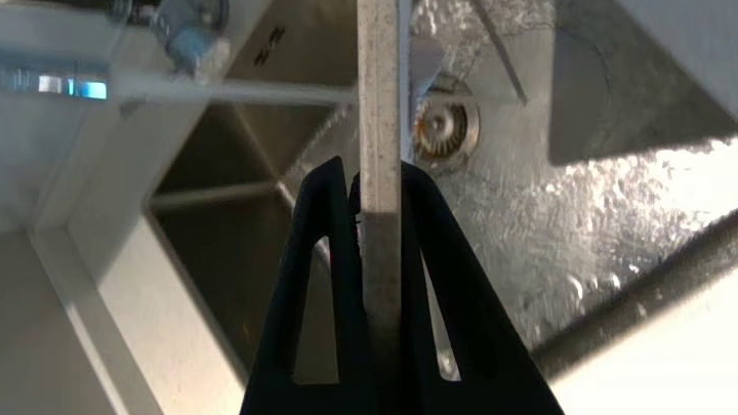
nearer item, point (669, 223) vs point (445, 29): point (669, 223)
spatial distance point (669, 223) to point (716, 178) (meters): 0.055
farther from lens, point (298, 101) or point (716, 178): point (298, 101)
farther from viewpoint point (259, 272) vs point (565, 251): point (259, 272)
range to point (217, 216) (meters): 0.862
